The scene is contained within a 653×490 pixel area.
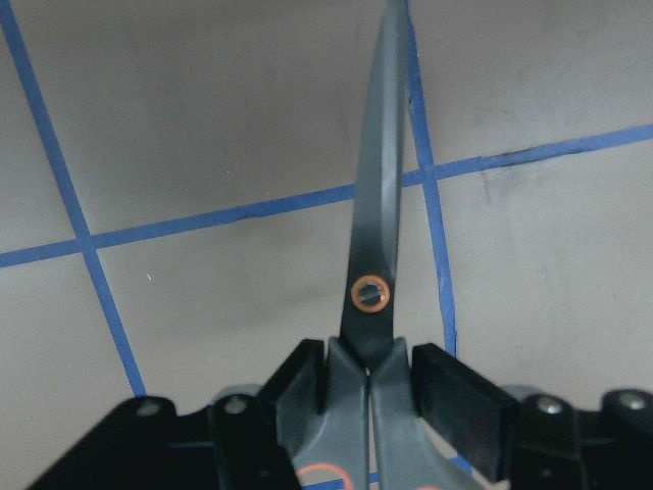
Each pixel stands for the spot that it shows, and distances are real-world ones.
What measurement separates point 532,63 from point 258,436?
30.0 centimetres

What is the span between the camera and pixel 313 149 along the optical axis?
1.033 ft

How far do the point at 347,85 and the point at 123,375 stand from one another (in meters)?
0.261

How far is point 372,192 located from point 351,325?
0.040 m

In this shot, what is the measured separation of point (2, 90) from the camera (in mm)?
296

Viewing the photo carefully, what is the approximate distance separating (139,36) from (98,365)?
0.230m

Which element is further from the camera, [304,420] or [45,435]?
[45,435]

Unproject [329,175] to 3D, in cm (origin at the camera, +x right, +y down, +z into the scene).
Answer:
(-0.4, -4.6, 32.0)

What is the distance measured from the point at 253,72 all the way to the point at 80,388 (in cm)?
26.0

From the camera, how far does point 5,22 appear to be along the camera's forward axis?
286 mm

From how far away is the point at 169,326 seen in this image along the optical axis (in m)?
0.343

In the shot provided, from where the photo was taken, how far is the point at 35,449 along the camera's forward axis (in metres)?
0.364

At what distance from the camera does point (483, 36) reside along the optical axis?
0.301m

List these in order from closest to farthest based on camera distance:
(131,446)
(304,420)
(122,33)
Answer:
(131,446) < (304,420) < (122,33)

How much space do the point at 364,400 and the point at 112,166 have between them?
25.2 centimetres

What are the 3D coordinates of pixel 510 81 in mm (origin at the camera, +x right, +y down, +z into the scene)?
(114, -105, 310)

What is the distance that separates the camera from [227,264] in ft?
1.092

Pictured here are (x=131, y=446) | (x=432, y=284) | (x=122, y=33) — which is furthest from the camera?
(x=432, y=284)

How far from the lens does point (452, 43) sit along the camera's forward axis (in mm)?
302

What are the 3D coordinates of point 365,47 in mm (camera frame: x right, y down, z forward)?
(19, -123, 300)

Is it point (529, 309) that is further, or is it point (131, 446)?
point (529, 309)

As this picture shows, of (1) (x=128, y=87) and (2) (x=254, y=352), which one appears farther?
(2) (x=254, y=352)

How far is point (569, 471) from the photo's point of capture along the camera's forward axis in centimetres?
8.2
